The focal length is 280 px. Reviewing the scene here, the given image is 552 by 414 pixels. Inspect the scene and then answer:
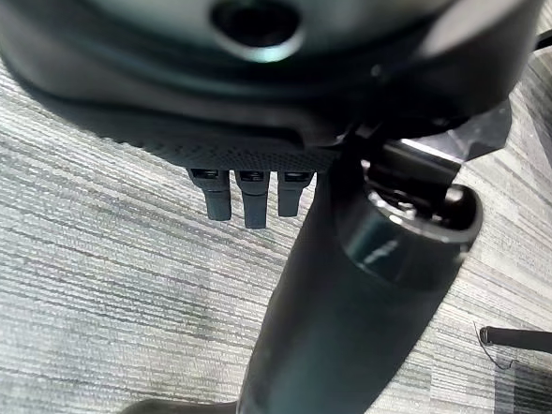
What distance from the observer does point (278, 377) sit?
6.6 centimetres

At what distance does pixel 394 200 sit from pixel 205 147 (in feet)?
0.141

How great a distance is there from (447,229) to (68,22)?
6.8cm

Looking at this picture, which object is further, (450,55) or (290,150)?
(290,150)

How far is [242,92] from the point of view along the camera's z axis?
49mm

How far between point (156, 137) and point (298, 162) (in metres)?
0.033

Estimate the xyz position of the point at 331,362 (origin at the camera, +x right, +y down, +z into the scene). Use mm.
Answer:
(12, 33, 58)

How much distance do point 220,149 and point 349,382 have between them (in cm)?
6.0

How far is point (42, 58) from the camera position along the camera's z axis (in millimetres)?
46

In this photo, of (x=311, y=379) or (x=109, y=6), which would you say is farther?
(x=311, y=379)

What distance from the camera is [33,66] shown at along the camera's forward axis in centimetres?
4.8

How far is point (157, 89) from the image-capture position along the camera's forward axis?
4.8cm

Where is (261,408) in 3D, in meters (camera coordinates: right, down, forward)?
(-0.004, 0.054, 0.073)

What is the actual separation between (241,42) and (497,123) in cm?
5.6

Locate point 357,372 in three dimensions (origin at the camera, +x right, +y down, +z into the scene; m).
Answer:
(0.017, 0.036, 0.058)

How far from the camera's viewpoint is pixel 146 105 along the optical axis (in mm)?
51

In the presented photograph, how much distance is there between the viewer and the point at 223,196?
7.28 inches

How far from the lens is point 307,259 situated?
60mm

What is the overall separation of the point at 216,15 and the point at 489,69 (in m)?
0.044

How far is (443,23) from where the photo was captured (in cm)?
4.2
